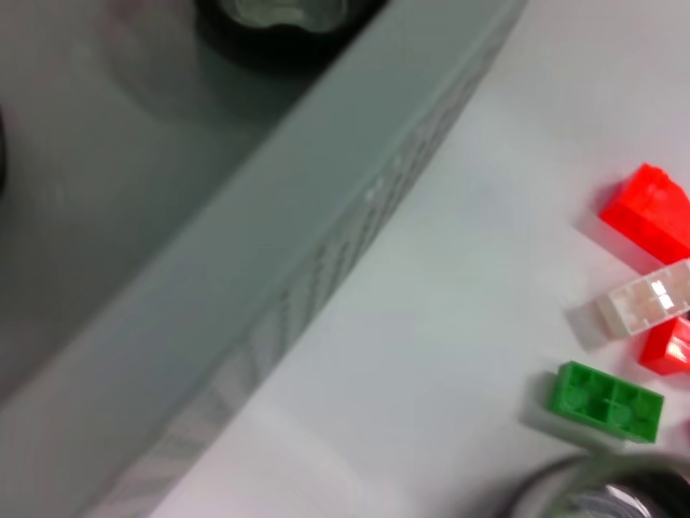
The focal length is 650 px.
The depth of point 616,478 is 198 mm.
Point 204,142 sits 225 mm from the camera.
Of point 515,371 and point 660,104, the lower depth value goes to point 515,371.
